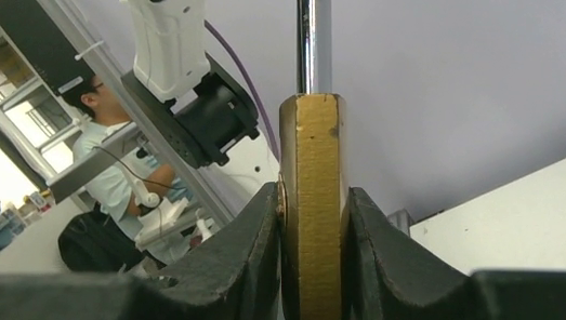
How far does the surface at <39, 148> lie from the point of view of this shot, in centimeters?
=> 291
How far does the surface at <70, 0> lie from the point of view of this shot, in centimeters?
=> 77
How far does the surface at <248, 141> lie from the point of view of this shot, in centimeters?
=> 54
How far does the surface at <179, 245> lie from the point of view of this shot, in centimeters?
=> 159
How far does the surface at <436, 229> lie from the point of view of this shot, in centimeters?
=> 76
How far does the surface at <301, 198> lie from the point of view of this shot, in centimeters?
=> 11
